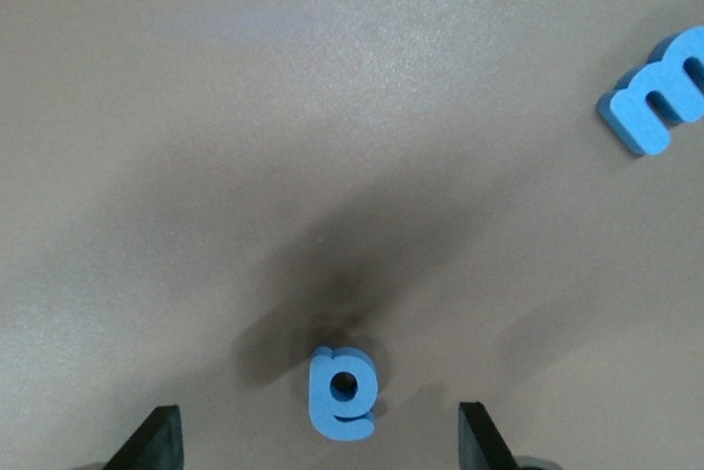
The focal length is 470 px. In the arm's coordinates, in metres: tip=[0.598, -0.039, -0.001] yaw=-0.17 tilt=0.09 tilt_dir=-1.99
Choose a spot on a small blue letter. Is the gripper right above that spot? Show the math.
Small blue letter: at (344, 395)
Where the gripper would land: (321, 409)
Gap right in the picture ≈ 0.009 m
Gap up in the picture ≈ 0.010 m
Picture right, in the arm's axes = (cos(yaw), sin(yaw)) = (cos(-0.17), sin(-0.17)) = (0.986, -0.169)
Picture up, in the arm's axes = (-sin(yaw), cos(yaw)) = (0.169, 0.986)
Move = gap right × picture right + gap up × picture up = 0.009 × (0.986, -0.169) + 0.010 × (0.169, 0.986) = (0.011, 0.008) m
Target = tip + move = (0.598, -0.039) + (0.011, 0.008) = (0.609, -0.031) m
Distance to move = √(0.011² + 0.008²) = 0.014 m
Lined up (within 0.02 m)? 0.014 < 0.02, so yes
